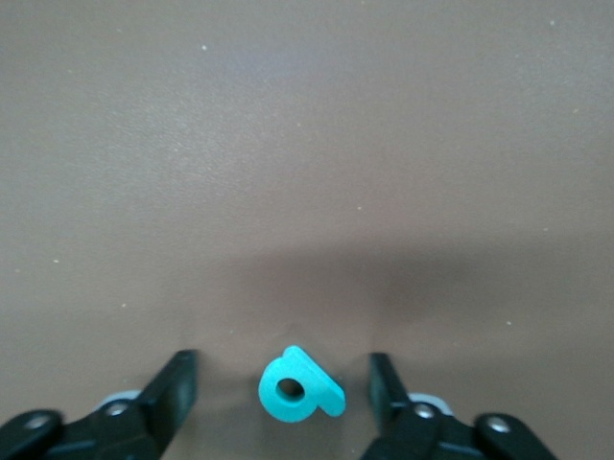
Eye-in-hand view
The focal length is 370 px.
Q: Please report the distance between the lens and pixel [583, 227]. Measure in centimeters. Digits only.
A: 14.5
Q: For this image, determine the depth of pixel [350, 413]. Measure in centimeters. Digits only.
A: 15.1
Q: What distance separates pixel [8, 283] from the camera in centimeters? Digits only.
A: 14.9
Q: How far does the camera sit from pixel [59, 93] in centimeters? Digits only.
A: 14.4
